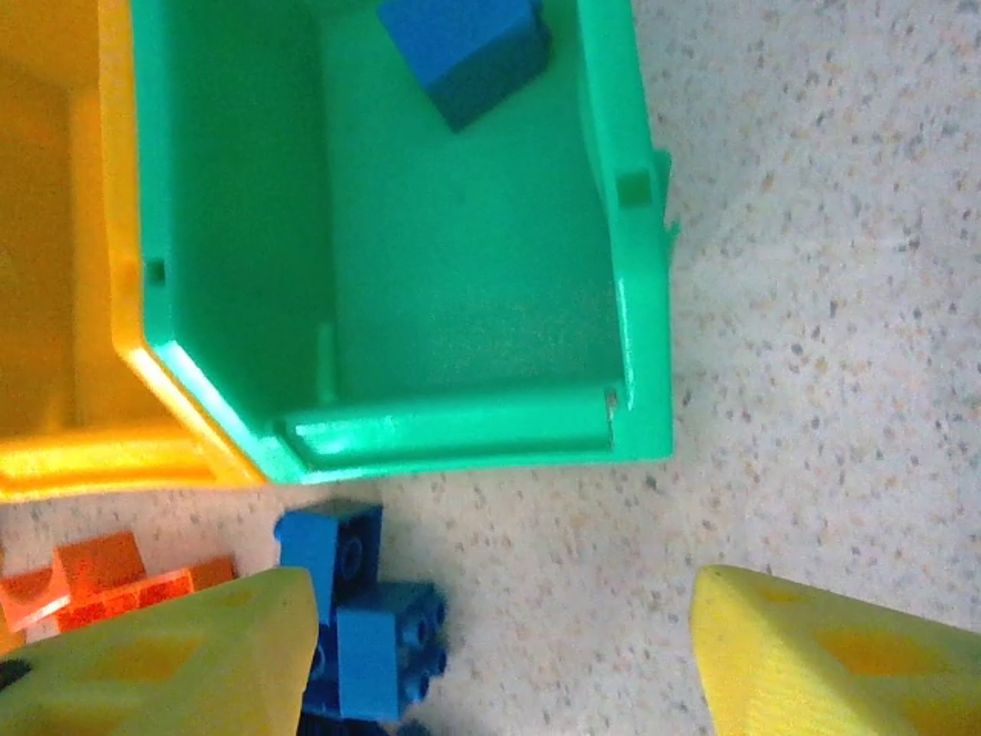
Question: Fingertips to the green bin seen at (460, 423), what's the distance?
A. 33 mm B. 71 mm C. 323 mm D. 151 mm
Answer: B. 71 mm

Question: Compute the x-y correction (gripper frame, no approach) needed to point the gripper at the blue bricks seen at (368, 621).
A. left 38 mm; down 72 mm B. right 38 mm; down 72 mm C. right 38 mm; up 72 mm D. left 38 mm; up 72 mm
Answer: A. left 38 mm; down 72 mm

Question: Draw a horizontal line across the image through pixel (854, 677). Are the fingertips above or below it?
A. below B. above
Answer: B. above

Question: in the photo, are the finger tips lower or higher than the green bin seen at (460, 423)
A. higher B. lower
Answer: B. lower

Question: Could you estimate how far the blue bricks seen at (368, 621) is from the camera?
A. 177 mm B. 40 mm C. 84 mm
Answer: A. 177 mm

